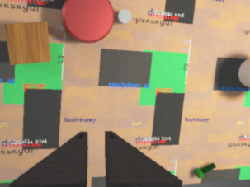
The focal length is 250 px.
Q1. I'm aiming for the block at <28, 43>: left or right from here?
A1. left

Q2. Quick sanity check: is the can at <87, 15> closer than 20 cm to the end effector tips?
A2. no

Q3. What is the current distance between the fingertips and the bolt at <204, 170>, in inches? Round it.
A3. 17 in

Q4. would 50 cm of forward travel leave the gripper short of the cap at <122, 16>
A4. no

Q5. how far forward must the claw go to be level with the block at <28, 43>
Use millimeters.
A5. 213 mm

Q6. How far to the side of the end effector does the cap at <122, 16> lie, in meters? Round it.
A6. right by 0.04 m

